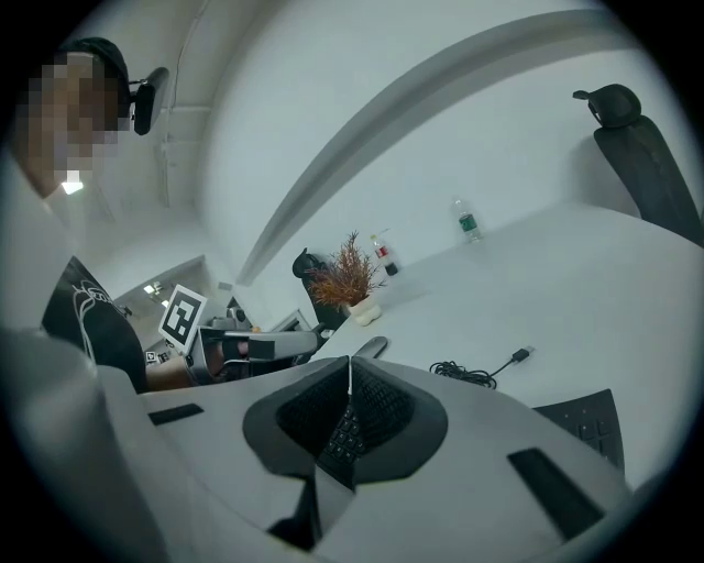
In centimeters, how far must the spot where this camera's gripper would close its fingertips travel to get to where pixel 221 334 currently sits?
13.4

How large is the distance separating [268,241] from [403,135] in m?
1.363

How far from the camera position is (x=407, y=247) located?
2.774 ft

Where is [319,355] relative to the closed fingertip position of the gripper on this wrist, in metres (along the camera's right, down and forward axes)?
(-0.096, 0.198, 0.407)

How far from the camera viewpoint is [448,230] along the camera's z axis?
69.9 centimetres

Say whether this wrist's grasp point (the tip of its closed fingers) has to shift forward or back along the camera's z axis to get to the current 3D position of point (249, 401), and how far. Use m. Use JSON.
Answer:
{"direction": "back", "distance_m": 0.059}

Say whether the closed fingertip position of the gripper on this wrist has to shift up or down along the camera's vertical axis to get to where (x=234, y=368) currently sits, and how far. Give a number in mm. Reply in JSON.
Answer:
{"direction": "down", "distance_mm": 52}

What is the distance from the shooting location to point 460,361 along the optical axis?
22.3 centimetres

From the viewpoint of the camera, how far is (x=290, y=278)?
1561 mm

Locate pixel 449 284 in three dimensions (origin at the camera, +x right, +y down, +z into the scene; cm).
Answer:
(29.9, 1.5, 46.2)

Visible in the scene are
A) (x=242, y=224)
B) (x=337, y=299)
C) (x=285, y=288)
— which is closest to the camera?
(x=337, y=299)

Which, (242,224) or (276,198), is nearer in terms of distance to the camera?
(276,198)

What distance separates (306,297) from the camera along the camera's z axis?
5.123ft

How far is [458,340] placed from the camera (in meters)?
0.264

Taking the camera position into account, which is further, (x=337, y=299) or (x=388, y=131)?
(x=388, y=131)

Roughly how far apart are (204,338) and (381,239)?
2.895 ft

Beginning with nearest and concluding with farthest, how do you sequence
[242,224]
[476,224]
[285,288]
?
1. [476,224]
2. [242,224]
3. [285,288]

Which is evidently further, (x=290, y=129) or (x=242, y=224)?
(x=242, y=224)

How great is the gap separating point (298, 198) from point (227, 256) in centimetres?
158.8

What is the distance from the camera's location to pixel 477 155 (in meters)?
0.488

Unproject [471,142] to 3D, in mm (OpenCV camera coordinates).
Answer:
(494, -563, 475)

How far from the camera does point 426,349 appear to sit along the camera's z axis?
29.5cm

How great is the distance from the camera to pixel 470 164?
1.715 feet

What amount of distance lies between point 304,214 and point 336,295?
0.840 metres

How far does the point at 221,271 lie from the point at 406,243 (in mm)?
2581

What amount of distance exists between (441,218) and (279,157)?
960 mm

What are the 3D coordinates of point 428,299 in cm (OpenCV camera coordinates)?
(22.6, 5.9, 45.7)
